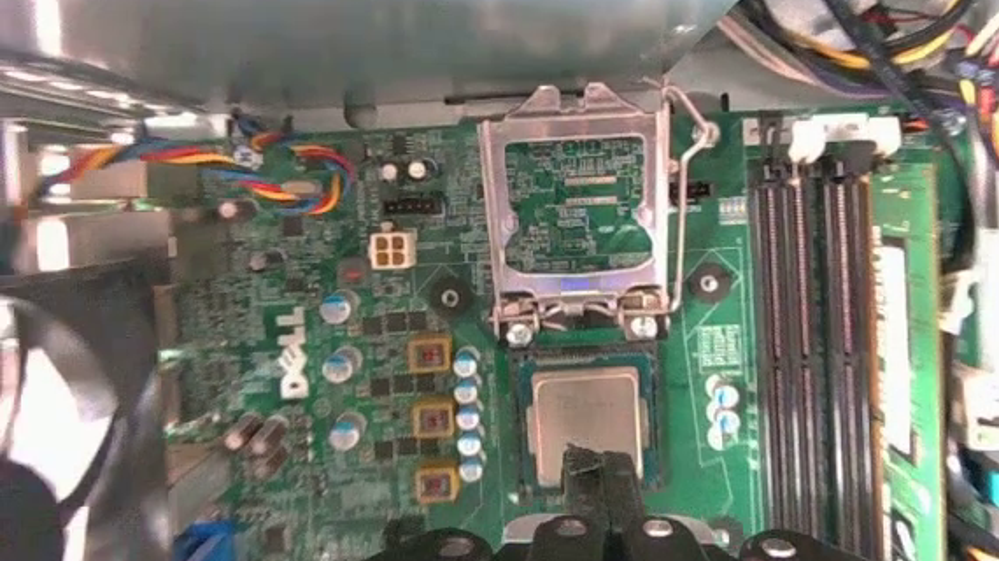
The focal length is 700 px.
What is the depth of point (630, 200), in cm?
20.4
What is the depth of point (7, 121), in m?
0.154
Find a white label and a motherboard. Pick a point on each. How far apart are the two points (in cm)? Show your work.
White label: at (894, 346), depth ≈ 18.4 cm
Motherboard: at (391, 381), depth ≈ 20.2 cm
Difference across the image ≈ 13.9 cm
Depth difference = 20.2 − 18.4 = 1.8 cm
Distance = √(difference across the image² + depth difference²) = √(13.9² + 1.8²) = 14.0 cm
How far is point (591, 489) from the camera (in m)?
0.132
